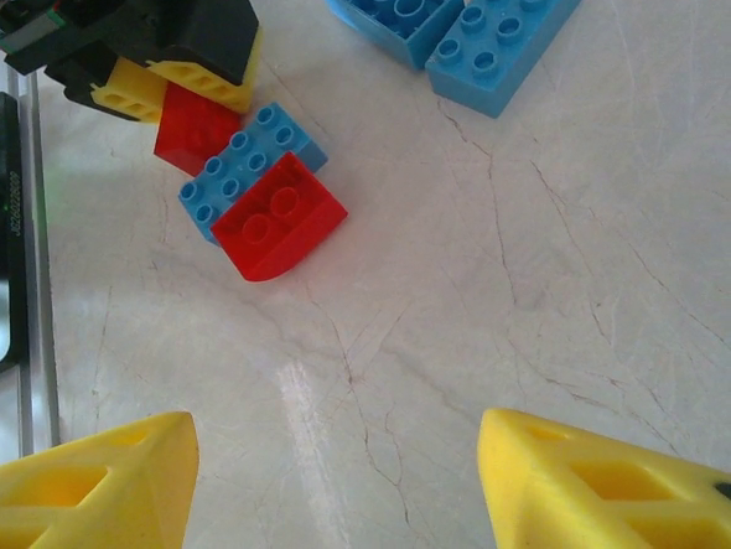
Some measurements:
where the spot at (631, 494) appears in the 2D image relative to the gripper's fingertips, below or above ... Below
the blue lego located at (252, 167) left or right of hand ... Left
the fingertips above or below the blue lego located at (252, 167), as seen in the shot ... Below
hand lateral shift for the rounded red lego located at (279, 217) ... 2.2cm left
